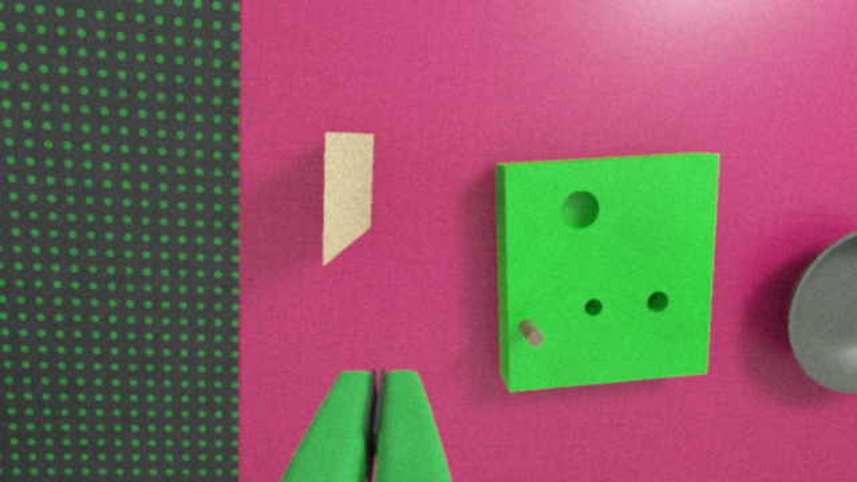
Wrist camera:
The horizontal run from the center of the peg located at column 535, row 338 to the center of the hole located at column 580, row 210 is 0.081 metres.
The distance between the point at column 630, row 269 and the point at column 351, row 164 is 0.188 metres.
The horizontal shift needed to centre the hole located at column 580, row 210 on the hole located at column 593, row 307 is 0.064 metres.
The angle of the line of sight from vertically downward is 13 deg.
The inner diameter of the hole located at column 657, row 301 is 0.015 metres.
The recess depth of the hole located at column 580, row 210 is 0.013 metres.
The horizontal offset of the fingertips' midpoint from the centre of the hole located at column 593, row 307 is 0.150 metres.
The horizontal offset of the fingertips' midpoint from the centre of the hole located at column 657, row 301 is 0.189 metres.
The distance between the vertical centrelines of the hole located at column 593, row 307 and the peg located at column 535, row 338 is 0.045 metres.
